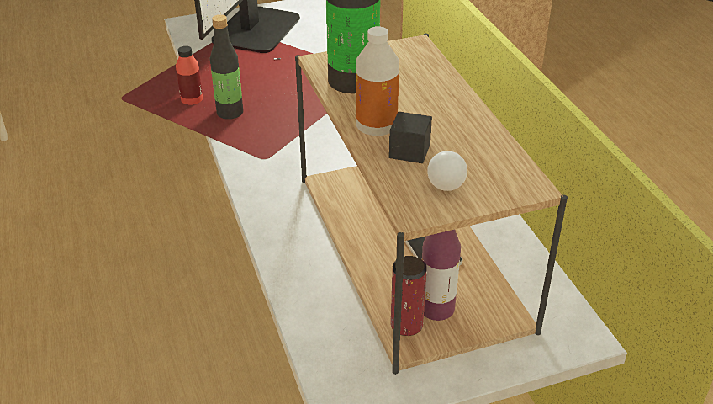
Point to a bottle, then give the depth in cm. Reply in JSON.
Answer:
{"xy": [377, 84], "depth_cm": 127.3}

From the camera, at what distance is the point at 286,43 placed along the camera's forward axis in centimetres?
215.5

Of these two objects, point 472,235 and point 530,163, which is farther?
point 472,235

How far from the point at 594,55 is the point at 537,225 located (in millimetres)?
1873

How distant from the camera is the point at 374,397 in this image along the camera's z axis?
4.231ft

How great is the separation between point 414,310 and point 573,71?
242.1cm

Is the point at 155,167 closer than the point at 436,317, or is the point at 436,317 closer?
the point at 436,317

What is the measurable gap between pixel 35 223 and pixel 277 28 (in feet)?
3.74

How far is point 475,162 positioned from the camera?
1276mm

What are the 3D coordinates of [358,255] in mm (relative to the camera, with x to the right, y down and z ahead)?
(4, 96, 1517)

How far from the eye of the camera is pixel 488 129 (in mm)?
1344

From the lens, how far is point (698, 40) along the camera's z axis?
12.146 feet

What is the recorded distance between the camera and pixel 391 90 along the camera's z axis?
4.225ft

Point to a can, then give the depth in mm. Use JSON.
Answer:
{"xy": [410, 295], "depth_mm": 1305}

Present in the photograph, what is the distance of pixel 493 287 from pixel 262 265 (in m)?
0.41

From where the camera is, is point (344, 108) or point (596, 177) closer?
point (344, 108)

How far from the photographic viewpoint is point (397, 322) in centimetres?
125.1

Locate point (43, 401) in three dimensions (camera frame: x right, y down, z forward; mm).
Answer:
(-815, 519, 2205)

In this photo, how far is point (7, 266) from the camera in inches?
102.50
